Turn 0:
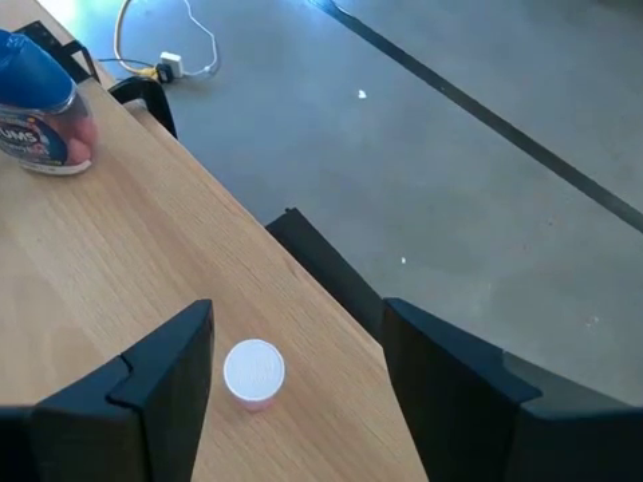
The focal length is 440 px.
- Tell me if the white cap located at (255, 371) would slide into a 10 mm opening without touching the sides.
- no
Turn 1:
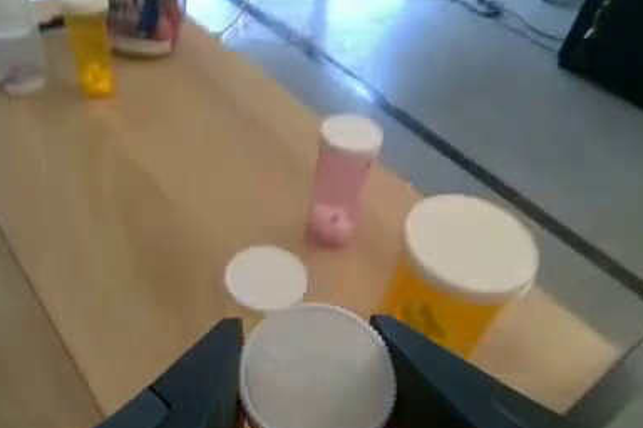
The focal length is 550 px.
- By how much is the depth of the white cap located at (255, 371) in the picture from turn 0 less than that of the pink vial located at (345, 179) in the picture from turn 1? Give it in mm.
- 49 mm
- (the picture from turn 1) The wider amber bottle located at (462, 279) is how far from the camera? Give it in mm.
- 171 mm
